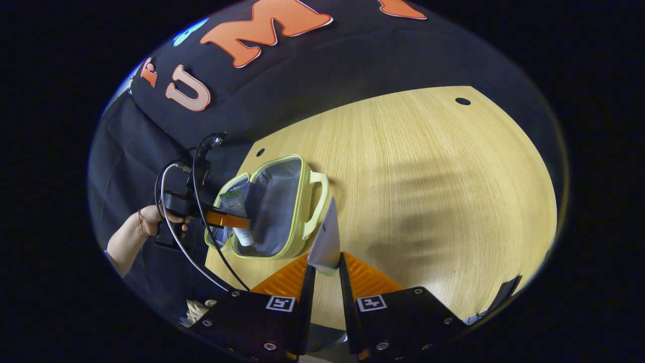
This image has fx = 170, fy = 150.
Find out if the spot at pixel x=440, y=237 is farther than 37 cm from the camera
no
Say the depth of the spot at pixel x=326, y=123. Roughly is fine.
57 cm
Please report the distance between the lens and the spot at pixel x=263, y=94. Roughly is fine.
50 cm
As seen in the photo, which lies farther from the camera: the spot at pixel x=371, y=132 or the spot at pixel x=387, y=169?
the spot at pixel x=371, y=132
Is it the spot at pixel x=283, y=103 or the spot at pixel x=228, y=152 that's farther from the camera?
the spot at pixel x=228, y=152
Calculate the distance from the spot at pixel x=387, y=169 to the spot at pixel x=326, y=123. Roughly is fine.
34 cm
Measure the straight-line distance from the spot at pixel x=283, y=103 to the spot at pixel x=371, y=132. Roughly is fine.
37 cm
